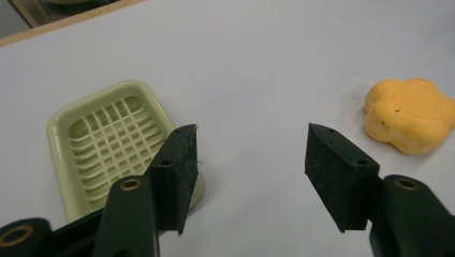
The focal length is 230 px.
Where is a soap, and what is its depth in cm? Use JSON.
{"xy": [409, 114], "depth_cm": 16.9}
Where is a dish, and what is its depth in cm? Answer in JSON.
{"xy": [101, 145], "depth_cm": 19.0}
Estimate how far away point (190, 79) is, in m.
0.249
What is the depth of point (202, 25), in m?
0.307
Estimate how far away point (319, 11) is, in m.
0.314
